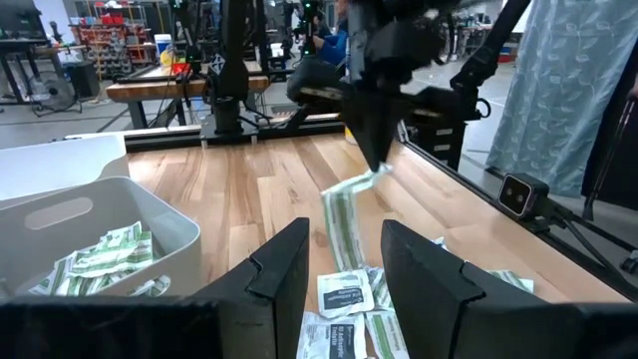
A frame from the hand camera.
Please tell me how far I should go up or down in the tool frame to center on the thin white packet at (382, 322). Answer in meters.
0.141 down

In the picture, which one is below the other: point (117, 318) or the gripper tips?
point (117, 318)

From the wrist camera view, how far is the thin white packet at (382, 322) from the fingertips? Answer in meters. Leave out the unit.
0.185

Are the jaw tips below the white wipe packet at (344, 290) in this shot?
no

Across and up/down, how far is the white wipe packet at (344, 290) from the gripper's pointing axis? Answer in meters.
0.010 right; 0.139 down

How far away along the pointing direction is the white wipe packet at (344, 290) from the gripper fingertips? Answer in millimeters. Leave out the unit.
150

